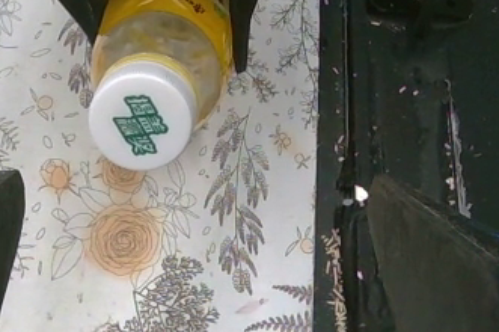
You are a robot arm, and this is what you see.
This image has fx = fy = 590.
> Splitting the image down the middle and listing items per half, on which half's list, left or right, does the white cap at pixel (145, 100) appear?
left
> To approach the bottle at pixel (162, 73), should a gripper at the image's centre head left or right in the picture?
left
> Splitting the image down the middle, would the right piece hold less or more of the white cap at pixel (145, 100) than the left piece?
less
